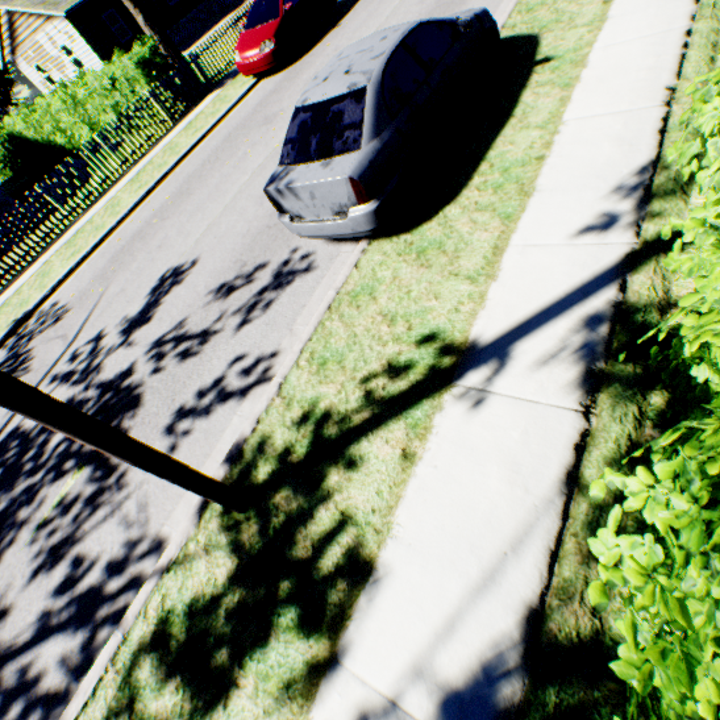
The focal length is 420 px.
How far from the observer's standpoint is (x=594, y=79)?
5.41 m

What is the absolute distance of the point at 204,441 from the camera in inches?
198

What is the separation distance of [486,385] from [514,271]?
4.37 feet

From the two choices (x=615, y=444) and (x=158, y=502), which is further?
(x=158, y=502)

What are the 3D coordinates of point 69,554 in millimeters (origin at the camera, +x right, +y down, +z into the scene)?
(-3247, 2182, 4979)

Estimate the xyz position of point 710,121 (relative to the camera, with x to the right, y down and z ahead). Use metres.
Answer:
(1.52, -1.04, 1.72)

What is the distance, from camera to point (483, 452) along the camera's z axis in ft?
10.7

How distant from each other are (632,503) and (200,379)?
214 inches

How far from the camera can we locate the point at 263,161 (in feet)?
31.0

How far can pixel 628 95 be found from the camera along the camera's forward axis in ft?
16.1

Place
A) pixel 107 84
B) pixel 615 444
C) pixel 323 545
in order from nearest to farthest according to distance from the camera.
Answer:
pixel 615 444, pixel 323 545, pixel 107 84

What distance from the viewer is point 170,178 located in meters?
12.0

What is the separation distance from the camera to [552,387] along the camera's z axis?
10.8 feet

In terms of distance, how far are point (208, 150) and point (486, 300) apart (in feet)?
35.7

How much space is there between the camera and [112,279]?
9.37 meters

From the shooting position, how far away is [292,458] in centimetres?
411

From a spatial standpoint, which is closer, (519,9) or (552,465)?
(552,465)

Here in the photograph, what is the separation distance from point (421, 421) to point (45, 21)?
37216mm

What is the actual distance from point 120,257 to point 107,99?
434 inches

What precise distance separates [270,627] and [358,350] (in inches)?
100

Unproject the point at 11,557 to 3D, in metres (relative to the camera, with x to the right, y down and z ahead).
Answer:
(-4.21, 2.39, 5.42)

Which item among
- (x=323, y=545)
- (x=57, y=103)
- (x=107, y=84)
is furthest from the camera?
(x=57, y=103)

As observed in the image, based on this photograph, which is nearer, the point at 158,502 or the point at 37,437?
the point at 158,502
